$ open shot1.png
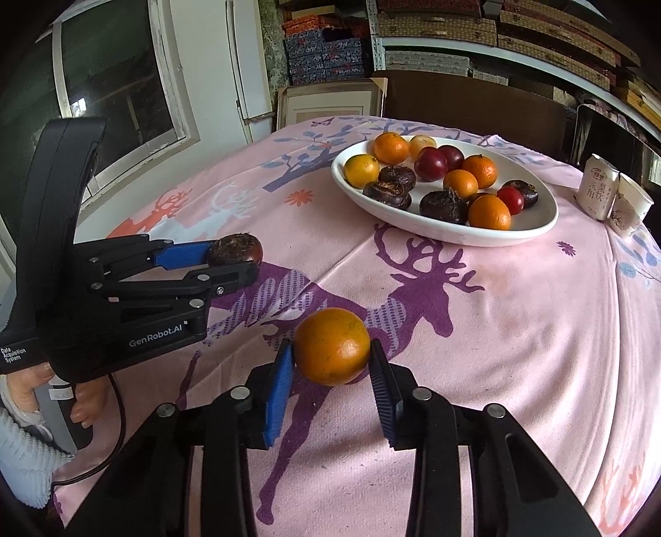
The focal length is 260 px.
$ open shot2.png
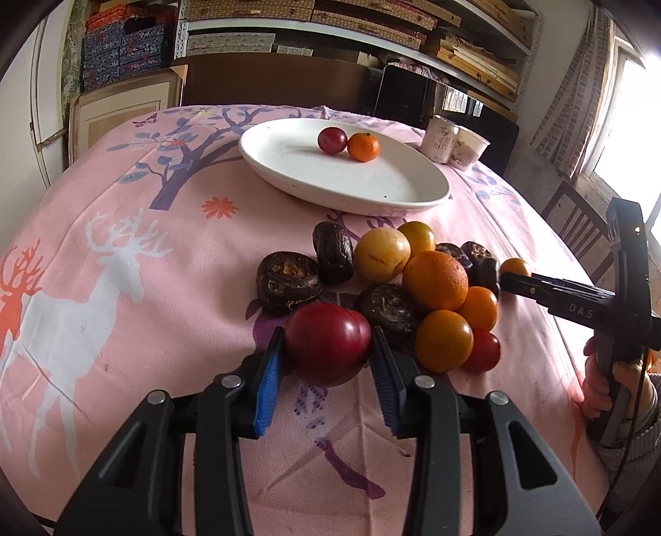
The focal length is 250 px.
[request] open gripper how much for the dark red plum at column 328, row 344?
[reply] ~3.6cm
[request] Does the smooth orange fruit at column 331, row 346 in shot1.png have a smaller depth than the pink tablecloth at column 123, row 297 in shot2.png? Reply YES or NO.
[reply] YES
